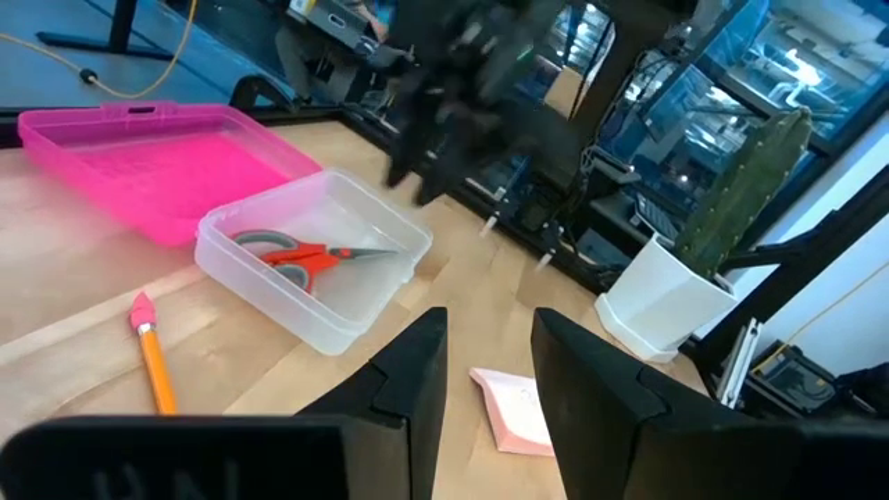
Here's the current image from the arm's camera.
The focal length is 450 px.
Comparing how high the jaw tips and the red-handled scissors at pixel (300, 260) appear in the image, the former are lower.
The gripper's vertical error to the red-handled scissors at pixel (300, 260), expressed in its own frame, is 0.076 m down.
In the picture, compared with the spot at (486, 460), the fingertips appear higher.
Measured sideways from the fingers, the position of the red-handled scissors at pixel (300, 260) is 0.133 m to the left.
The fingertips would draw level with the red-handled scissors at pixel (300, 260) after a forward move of 0.250 m.
